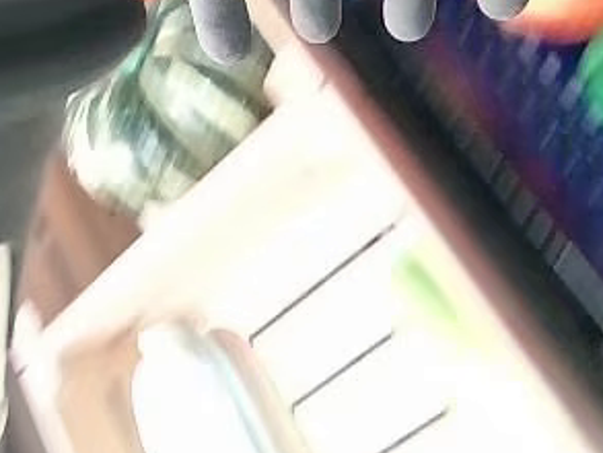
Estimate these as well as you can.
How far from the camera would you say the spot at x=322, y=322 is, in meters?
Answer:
It's about 0.603m away.
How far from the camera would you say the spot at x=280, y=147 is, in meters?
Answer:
It's about 0.452m away.
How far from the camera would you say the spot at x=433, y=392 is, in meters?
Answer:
It's about 0.550m away.
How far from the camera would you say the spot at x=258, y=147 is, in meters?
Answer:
It's about 0.457m away.
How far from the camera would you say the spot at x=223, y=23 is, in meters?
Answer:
It's about 0.149m away.
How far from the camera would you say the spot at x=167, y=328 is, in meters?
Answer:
It's about 0.620m away.
